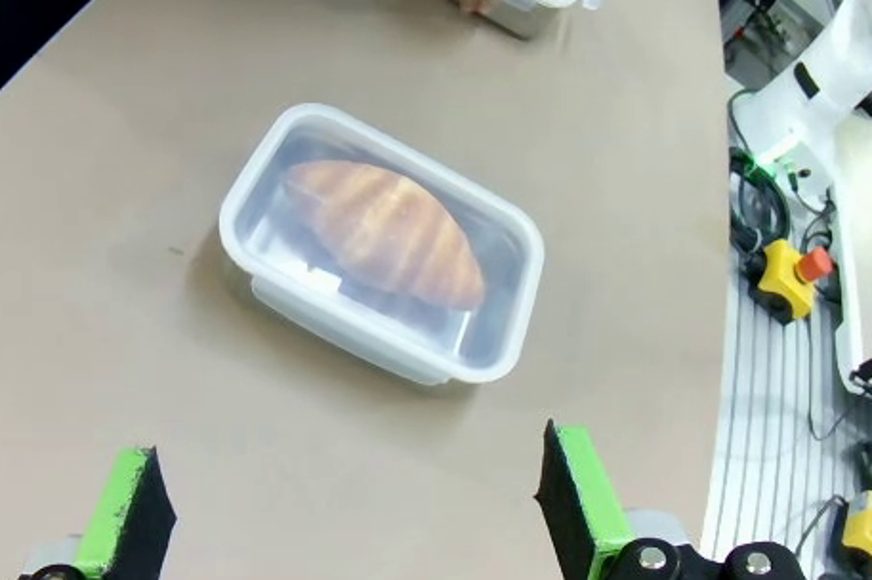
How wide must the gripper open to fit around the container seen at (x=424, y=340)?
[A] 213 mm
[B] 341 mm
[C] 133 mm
[C] 133 mm
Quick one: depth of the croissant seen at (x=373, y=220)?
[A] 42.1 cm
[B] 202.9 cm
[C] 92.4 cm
[A] 42.1 cm
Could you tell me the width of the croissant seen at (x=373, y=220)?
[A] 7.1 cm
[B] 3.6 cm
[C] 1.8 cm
[A] 7.1 cm
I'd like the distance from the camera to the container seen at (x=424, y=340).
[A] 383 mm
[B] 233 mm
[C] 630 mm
[A] 383 mm
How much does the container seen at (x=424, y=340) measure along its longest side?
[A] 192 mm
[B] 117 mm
[A] 192 mm
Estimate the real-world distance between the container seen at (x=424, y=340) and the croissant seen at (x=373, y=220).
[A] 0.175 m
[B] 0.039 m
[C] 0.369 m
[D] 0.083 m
[D] 0.083 m
